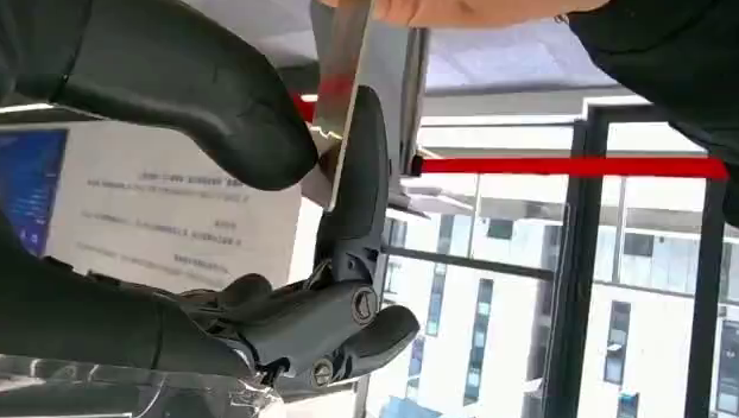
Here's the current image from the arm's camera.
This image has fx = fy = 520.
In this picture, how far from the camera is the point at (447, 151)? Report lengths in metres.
4.40
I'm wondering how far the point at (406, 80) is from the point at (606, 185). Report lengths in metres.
2.62
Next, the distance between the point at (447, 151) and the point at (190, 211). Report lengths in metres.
2.21
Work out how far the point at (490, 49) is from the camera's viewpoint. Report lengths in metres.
2.96
